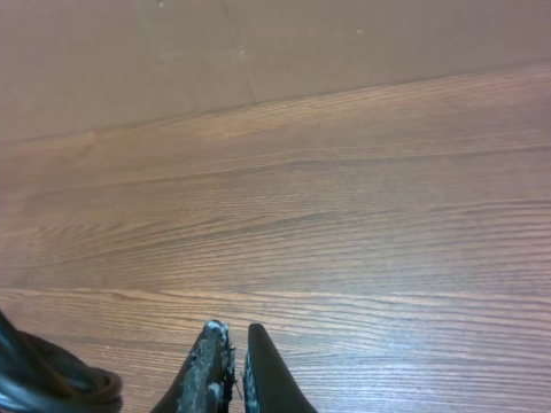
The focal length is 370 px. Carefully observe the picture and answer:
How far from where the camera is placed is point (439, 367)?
40.3cm

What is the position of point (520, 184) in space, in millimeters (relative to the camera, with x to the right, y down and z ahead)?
(310, -29, 499)

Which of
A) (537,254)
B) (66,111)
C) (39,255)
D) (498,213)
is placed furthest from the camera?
(66,111)

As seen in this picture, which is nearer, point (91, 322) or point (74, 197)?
point (91, 322)

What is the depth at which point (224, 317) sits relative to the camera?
48.6 centimetres

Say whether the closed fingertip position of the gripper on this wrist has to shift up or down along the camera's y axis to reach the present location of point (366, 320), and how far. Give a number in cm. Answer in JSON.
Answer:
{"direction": "down", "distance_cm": 9.9}

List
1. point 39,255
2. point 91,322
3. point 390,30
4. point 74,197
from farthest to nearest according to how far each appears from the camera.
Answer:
1. point 74,197
2. point 39,255
3. point 390,30
4. point 91,322

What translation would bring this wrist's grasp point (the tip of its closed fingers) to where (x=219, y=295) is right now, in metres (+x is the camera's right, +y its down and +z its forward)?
(-0.068, 0.087, 0.409)

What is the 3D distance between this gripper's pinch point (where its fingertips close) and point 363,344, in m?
0.374

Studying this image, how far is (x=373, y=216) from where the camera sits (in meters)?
0.521

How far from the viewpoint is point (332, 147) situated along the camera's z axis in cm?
60.7

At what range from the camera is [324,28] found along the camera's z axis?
1.916 feet

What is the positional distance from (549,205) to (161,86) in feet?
2.084

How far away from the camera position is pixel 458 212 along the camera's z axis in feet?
1.625

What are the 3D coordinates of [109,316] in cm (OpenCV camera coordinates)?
(-24.3, 16.1, 52.5)

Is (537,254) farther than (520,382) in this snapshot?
Yes

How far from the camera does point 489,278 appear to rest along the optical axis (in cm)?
44.3

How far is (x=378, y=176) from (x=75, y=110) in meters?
0.637

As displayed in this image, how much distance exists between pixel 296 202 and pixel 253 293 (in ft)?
0.495

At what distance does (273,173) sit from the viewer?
60.5 cm

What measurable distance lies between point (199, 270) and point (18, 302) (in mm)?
322

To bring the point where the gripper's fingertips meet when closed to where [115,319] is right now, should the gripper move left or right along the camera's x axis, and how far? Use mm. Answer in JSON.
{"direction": "left", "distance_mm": 223}

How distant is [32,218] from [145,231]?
0.271m

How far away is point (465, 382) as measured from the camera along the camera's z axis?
0.391 meters

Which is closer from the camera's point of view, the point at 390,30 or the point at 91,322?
the point at 91,322

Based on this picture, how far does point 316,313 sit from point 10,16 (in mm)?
693

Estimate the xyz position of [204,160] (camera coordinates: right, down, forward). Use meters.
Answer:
(-0.127, -0.083, 0.659)
